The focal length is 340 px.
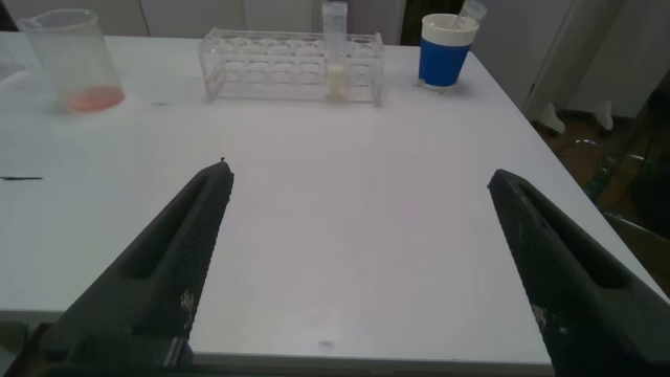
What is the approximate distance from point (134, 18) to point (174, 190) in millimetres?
1314

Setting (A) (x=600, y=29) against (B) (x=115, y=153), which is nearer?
(B) (x=115, y=153)

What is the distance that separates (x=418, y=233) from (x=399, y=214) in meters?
0.026

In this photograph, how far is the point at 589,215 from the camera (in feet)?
1.051

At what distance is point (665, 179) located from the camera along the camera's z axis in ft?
3.902

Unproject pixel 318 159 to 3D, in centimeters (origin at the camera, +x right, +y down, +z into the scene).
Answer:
(-1.5, -3.6, 37.3)

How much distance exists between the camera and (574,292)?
0.251ft

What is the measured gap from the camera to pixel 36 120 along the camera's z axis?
0.420 m

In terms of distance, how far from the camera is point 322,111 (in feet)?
1.487

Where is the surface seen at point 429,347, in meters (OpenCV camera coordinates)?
(0.064, 0.102, 0.222)

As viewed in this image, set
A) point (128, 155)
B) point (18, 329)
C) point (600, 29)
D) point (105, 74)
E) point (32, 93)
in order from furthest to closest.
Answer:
1. point (600, 29)
2. point (32, 93)
3. point (105, 74)
4. point (128, 155)
5. point (18, 329)

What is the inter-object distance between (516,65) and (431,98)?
1.239 metres

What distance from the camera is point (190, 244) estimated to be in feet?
0.295

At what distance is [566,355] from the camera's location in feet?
0.259

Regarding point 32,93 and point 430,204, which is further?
point 32,93

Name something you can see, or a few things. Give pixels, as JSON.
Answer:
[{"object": "beaker", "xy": [68, 61]}]

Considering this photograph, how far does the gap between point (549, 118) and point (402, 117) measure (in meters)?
1.558

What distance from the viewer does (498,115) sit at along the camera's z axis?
0.459m
